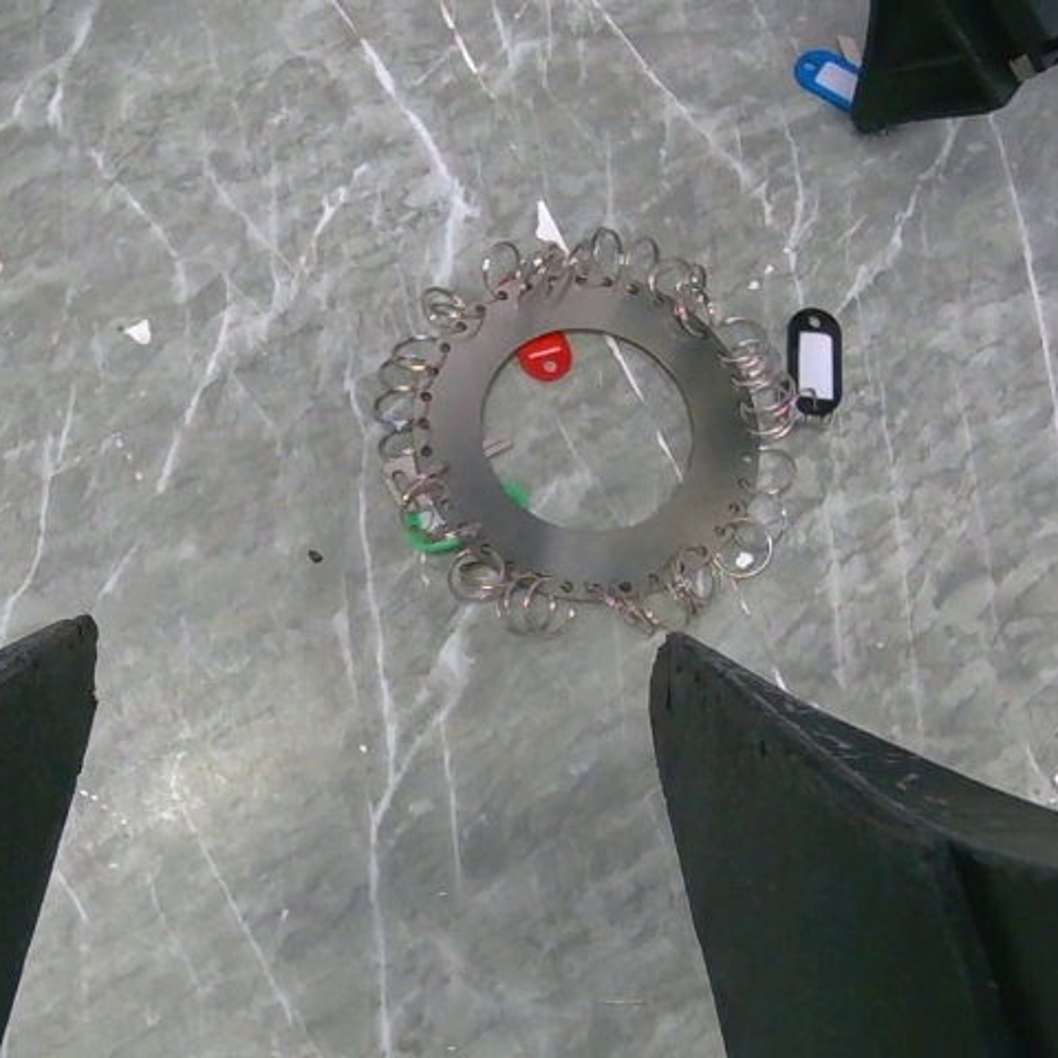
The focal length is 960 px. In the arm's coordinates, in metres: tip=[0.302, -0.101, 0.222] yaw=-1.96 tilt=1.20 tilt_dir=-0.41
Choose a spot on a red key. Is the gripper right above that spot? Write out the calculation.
Red key: at (545, 353)
Where the gripper would land: (370, 759)
Gap right in the picture ~ 0.068 m
Gap up in the picture ~ 0.163 m
Picture right, in the arm's axes = (cos(yaw), sin(yaw)) = (cos(-1.96), sin(-1.96)) = (-0.379, -0.925)
Picture up, in the arm's axes = (-sin(yaw), cos(yaw)) = (0.925, -0.379)
Move = gap right * picture right + gap up * picture up = 0.068 * (-0.379, -0.925) + 0.163 * (0.925, -0.379) = (0.125, -0.125) m
Target = tip + move = (0.302, -0.101) + (0.125, -0.125) = (0.427, -0.226) m
Distance to move = sqrt(0.125**2 + (-0.125)**2) = 0.177 m
Lined up (within 0.02 m)? 0.177 >= 0.02, so no
